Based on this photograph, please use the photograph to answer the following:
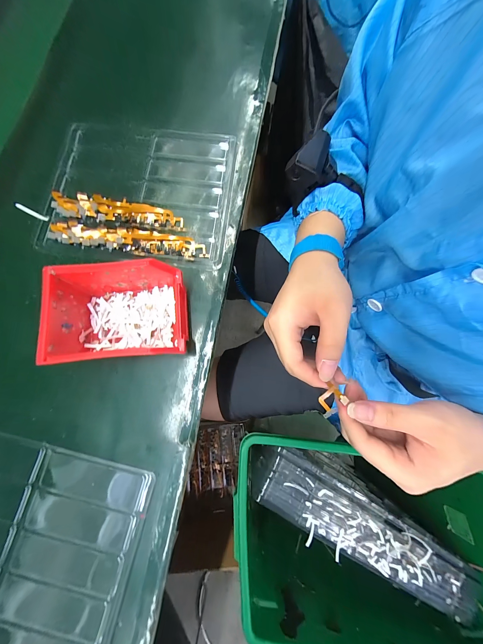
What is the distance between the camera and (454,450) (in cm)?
17.1

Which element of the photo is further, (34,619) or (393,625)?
(393,625)

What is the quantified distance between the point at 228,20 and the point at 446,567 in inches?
58.20

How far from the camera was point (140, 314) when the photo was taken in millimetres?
306

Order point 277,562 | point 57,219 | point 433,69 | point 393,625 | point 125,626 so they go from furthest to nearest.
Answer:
1. point 277,562
2. point 393,625
3. point 57,219
4. point 125,626
5. point 433,69

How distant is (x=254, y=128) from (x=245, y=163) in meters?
0.073

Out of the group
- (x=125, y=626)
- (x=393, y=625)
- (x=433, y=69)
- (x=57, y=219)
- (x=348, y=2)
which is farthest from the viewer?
(x=348, y=2)

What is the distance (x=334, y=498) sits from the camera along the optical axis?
0.431 m

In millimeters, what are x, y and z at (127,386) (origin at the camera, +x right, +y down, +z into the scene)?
(-146, 82, 296)

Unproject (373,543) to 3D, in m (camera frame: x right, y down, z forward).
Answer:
(0.234, 0.394, 0.410)

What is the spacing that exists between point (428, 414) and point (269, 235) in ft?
1.325

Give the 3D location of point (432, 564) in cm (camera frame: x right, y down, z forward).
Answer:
(33.7, 42.7, 40.6)

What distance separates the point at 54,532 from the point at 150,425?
0.513 feet

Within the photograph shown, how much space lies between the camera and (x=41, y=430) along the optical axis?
0.944 ft

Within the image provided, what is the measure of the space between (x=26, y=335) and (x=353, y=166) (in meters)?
0.466

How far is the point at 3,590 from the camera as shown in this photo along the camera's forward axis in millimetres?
255

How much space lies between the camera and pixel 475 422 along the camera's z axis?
17.6cm

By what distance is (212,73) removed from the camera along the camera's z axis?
902mm

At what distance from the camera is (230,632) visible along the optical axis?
0.893 metres

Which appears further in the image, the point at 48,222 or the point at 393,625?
the point at 393,625

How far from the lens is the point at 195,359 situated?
0.304 metres

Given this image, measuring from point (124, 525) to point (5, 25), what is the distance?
120.0cm

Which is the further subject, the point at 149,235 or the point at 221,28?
the point at 221,28
